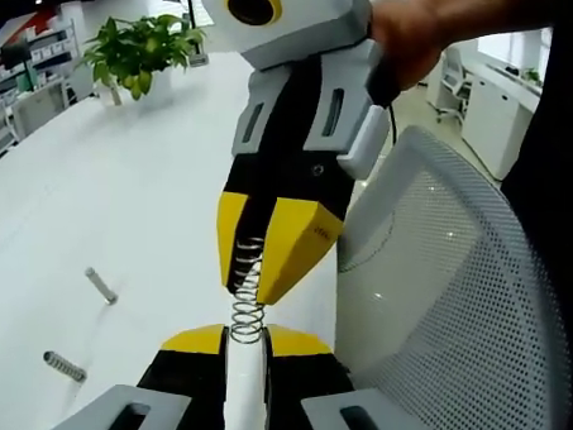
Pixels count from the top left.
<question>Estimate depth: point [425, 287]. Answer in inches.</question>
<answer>Approximately 8.9 in.</answer>
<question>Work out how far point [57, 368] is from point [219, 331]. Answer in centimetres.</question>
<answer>Approximately 20.8 cm.</answer>
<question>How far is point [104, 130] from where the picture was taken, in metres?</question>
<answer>Approximately 0.630 m.</answer>
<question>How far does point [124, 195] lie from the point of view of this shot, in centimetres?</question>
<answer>Approximately 39.8 cm.</answer>
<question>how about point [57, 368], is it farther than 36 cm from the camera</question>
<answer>No.</answer>
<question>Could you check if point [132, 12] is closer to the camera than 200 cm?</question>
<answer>No.</answer>
